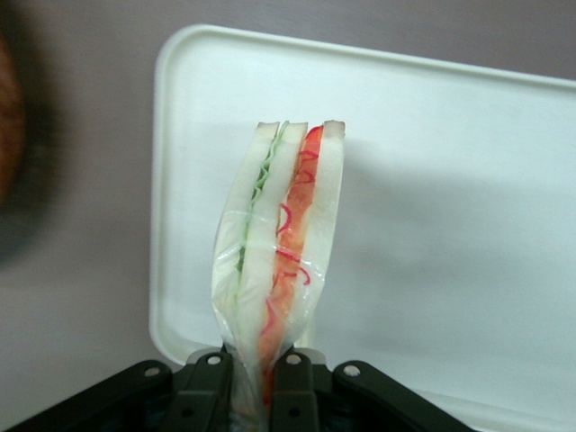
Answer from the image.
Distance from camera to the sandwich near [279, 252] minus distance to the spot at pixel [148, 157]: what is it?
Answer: about -0.13 m
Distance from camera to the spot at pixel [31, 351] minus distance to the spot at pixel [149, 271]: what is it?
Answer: about 0.05 m
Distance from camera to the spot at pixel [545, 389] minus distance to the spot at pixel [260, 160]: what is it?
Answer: about 0.12 m
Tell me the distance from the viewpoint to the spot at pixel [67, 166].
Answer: about 0.27 m
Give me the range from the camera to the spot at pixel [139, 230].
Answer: about 0.28 m
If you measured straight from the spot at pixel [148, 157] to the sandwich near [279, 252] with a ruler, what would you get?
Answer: about 0.18 m
